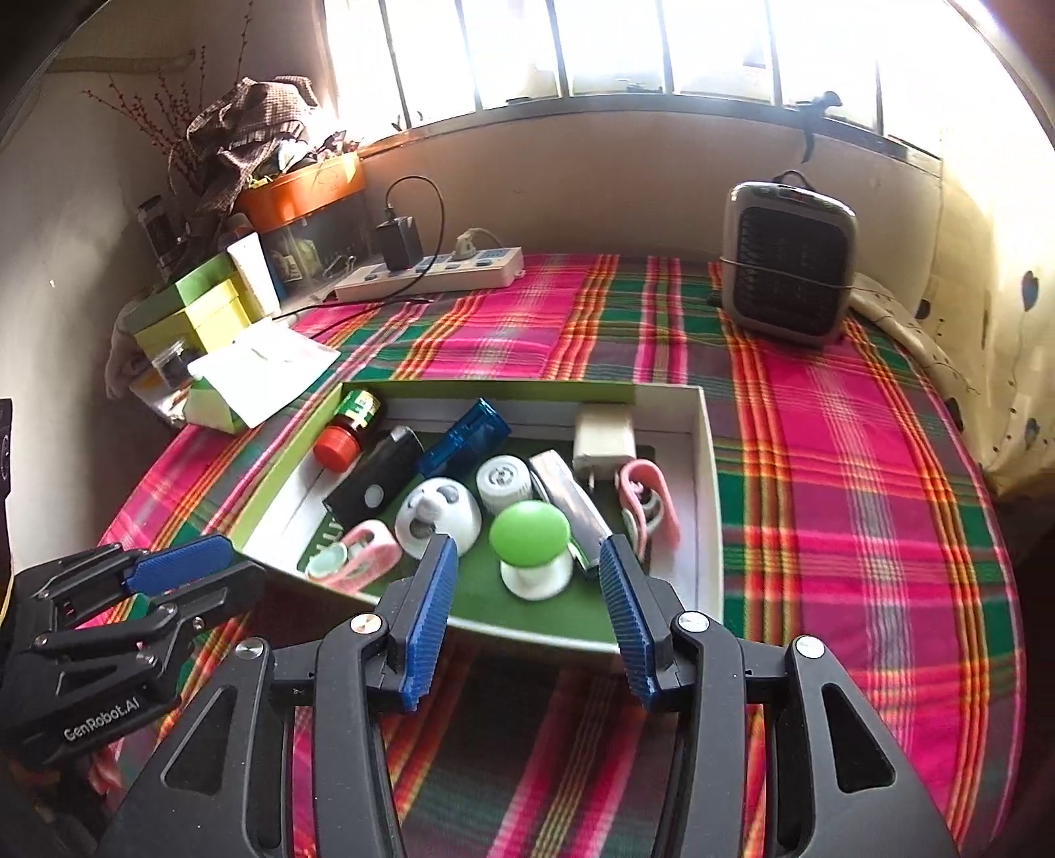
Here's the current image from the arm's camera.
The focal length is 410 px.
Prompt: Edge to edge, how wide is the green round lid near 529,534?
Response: Best guess: 3.2 cm.

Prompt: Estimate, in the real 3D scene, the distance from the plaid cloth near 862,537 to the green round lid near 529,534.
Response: I'd say 18.4 cm.

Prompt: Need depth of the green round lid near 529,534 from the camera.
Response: That's 16.3 cm.

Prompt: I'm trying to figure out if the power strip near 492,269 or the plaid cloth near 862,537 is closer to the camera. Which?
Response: The plaid cloth is closest.

